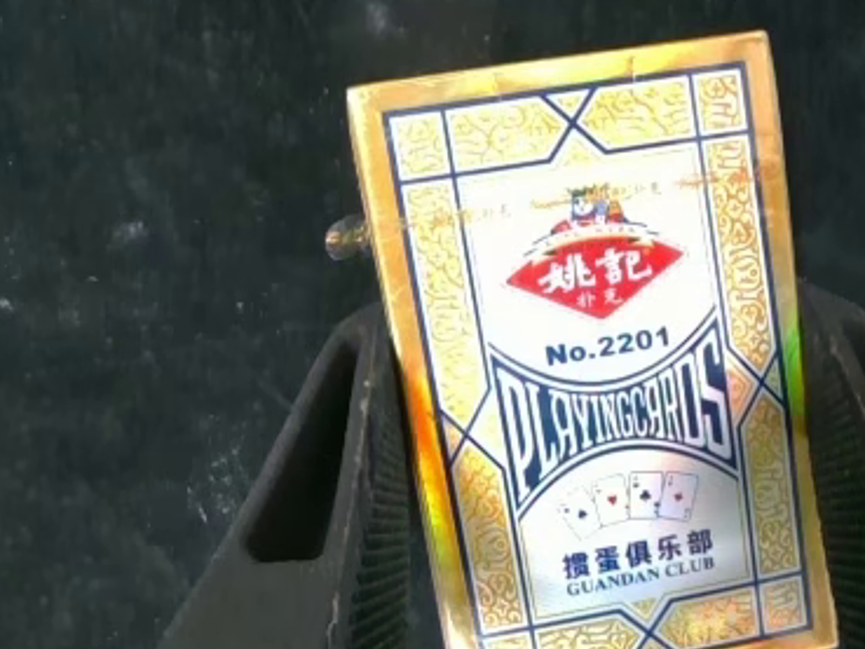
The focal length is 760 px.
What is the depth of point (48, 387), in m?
0.12
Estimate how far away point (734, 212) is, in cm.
11.3
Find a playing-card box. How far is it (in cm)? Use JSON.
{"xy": [577, 193], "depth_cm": 10.9}
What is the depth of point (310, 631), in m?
0.07
